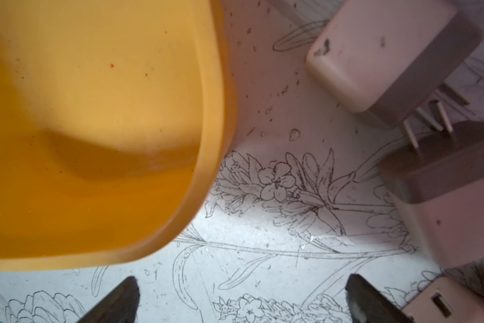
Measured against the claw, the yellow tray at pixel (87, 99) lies left.
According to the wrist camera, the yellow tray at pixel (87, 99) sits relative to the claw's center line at 6 centimetres up.
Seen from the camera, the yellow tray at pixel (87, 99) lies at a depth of 14 centimetres.
